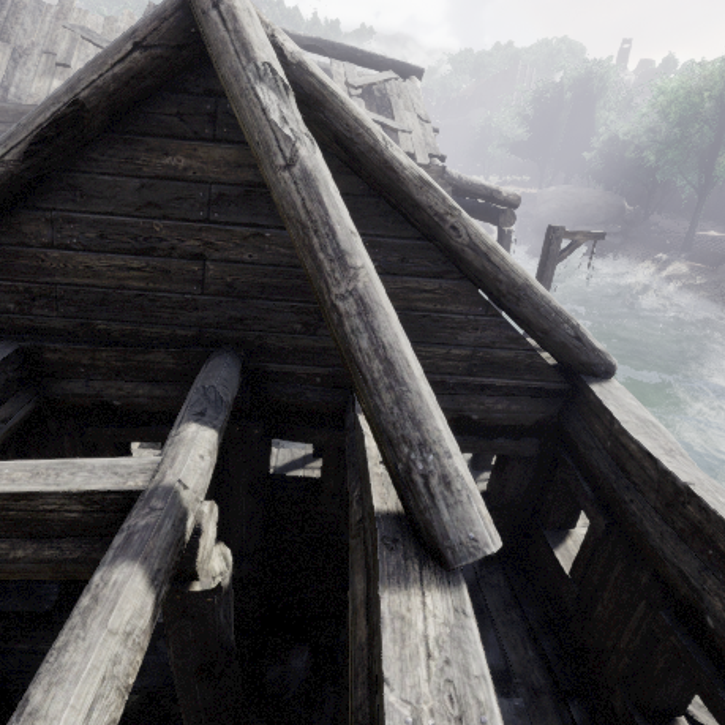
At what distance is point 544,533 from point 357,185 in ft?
15.7

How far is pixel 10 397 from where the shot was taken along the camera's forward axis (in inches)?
195

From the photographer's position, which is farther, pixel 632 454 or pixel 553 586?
pixel 553 586

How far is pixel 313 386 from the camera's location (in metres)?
5.84

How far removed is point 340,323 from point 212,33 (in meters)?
2.43

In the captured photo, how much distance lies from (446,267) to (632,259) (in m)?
37.2

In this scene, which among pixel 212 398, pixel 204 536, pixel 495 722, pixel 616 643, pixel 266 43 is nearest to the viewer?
pixel 495 722

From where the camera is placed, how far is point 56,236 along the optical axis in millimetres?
5020

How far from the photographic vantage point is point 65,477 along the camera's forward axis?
3189 mm

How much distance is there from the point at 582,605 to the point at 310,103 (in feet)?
19.2

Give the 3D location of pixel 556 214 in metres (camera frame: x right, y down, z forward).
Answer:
(16.18, -12.16, 44.83)

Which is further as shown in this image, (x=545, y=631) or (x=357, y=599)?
(x=545, y=631)

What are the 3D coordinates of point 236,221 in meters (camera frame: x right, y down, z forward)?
(-1.25, -1.35, 5.08)

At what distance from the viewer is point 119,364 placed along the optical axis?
535cm

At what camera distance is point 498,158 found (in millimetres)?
64470

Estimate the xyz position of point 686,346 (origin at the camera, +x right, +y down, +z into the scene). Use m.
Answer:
(14.80, -0.58, 24.09)

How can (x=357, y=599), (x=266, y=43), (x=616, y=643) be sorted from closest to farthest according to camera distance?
(x=357, y=599) → (x=266, y=43) → (x=616, y=643)

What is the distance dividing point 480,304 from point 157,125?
3.54m

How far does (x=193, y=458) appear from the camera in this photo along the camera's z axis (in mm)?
3453

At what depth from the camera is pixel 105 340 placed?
5406mm

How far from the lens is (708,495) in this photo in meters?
3.93

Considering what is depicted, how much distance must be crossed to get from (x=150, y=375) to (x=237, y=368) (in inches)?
42.1

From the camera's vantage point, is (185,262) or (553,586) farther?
(553,586)
